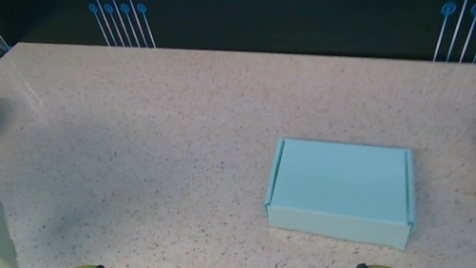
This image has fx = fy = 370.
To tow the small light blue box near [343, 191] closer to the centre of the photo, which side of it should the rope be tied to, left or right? Left.
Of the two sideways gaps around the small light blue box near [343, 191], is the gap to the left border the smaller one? No.
